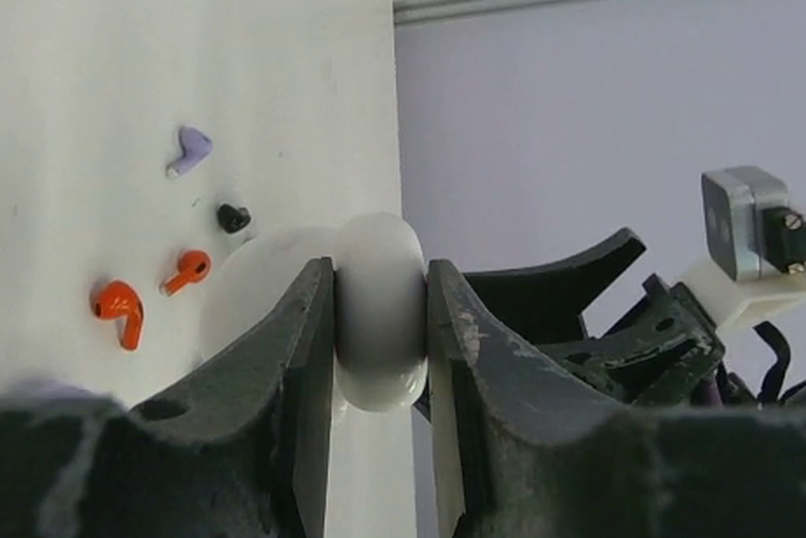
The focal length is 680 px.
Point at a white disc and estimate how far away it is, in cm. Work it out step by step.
Pixel: (377, 255)
Endpoints: (378, 213), (382, 409)
Apparent size = sqrt((382 - 378)**2 + (409 - 213)**2) = 196 px
True size ~ 4.1 cm
Distance from the camera = focal length * true size / apparent size = 680 * 4.1 / 196 = 14.2 cm
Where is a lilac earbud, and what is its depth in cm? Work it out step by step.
Pixel: (196, 144)
Endpoints: (185, 172), (198, 129)
Apparent size = sqrt((198 - 185)**2 + (172 - 129)**2) = 45 px
True size ~ 2.3 cm
Distance from the camera = focal length * true size / apparent size = 680 * 2.3 / 45 = 34.8 cm
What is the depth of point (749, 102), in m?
0.827
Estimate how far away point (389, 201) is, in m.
0.778
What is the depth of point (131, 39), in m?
0.301
